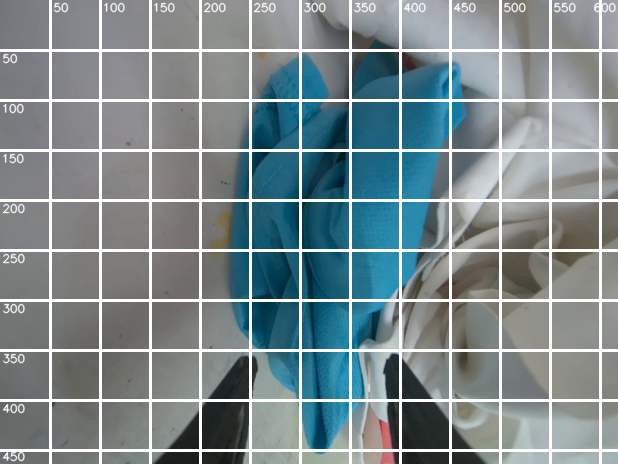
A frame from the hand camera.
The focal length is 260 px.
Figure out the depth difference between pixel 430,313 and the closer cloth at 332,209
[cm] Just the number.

3.2

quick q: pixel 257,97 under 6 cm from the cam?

No

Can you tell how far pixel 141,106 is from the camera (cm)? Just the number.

9.0

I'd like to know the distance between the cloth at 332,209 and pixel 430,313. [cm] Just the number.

7.8

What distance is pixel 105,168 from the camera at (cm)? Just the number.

8.6

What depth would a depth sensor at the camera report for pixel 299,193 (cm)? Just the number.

10.7

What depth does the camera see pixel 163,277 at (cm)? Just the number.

10.1

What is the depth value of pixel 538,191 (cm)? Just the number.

11.7

